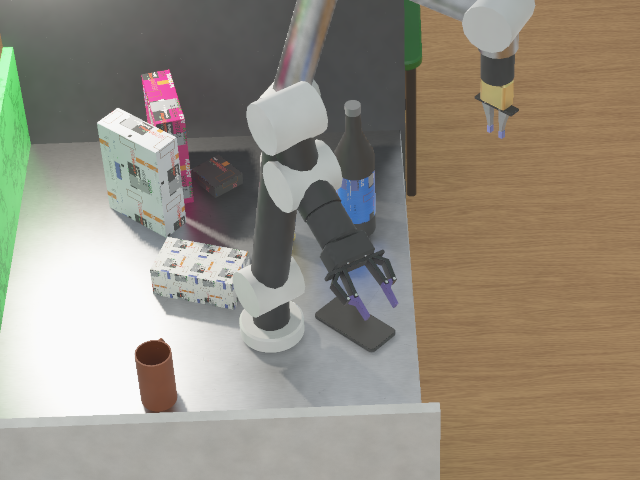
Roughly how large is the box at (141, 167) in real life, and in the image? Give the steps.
Real span ≈ 23.3 cm
Edges: (134, 116), (151, 229)
Apparent span = √((151 - 134)² + (229 - 116)²) = 114 px
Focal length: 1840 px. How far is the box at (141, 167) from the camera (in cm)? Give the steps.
Distance from the camera = focal length · real span / apparent span = 1840 · 23.3 / 114 = 376.1 cm
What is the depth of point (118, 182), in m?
3.599
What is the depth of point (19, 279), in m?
3.525
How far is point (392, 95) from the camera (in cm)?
376.1
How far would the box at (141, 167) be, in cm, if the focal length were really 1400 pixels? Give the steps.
Distance from the camera = focal length · real span / apparent span = 1400 · 23.3 / 114 = 286.1 cm
